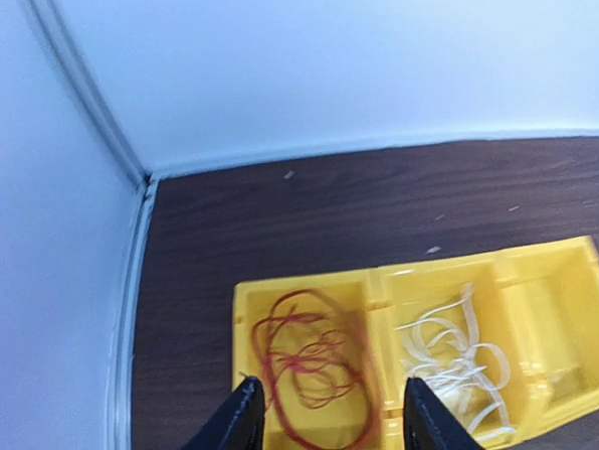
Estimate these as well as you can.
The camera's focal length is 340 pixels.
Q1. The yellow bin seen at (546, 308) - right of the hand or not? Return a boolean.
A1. True

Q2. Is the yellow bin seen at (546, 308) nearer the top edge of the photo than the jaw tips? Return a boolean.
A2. True

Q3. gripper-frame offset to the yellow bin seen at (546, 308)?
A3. Right: 24.7 centimetres, down: 14.4 centimetres, forward: 19.6 centimetres

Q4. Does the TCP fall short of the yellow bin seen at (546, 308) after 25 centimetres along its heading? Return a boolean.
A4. False

